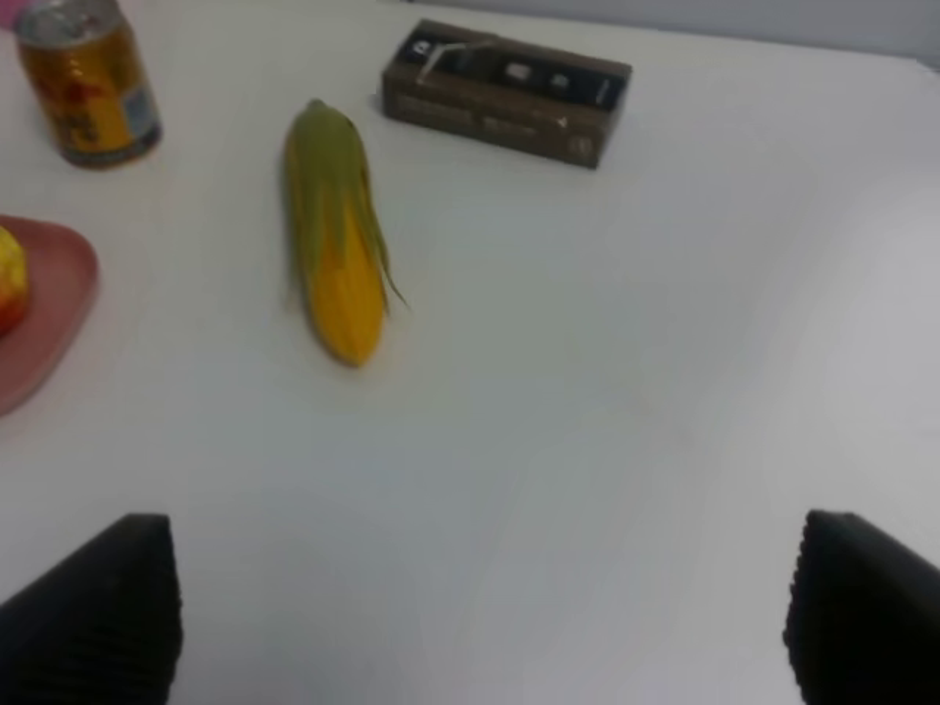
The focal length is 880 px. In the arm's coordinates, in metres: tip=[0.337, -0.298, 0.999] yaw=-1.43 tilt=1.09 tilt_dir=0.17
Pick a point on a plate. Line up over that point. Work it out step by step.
Plate: pixel (60, 256)
Going straight down, the gripper lands: below the image
Gap right in the image: about -0.236 m
Gap up in the image: about 0.300 m
Image right, in the arm's axes = (cos(yaw), sin(yaw)) = (cos(-1.43), sin(-1.43)) = (0.140, -0.990)
Image up, in the arm's axes = (-sin(yaw), cos(yaw)) = (0.990, 0.140)
Move = gap right * image right + gap up * image up = -0.236 * (0.140, -0.990) + 0.300 * (0.990, 0.140) = (0.264, 0.276) m
New position = tip + move = (0.337, -0.298) + (0.264, 0.276) = (0.601, -0.022) m
Length of the move = sqrt(0.264^2 + 0.276^2) = 0.382 m
Lined up before moving (within 0.02 m)? 0.382 >= 0.02, so no
